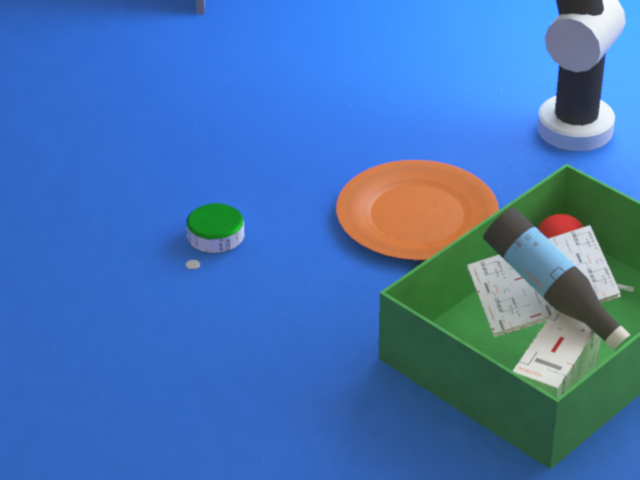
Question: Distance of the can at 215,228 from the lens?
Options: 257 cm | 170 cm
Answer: 257 cm

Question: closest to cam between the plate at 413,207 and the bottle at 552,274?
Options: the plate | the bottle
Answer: the bottle

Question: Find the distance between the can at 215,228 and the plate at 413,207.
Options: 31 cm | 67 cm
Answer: 31 cm

